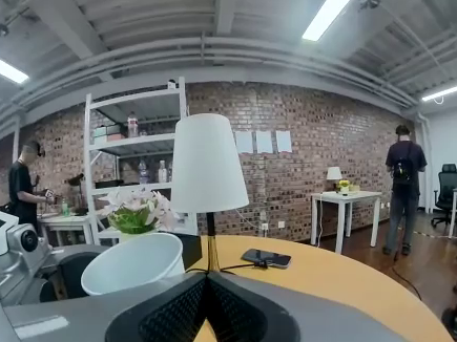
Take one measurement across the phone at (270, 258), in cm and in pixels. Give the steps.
Real size ≈ 14.1 cm
Edges: (244, 253), (289, 263)
Apparent size = √((289 − 244)² + (263 − 253)²) = 46 px
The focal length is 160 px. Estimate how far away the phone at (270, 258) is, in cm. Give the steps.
Depth = focal length × real size / apparent size = 160 × 14.1 / 46 = 49.0 cm
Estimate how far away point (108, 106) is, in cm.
126.7
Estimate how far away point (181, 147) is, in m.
0.269
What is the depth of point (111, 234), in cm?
129.6
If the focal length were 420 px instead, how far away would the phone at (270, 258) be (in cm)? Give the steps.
Depth = focal length × real size / apparent size = 420 × 14.1 / 46 = 128.7 cm
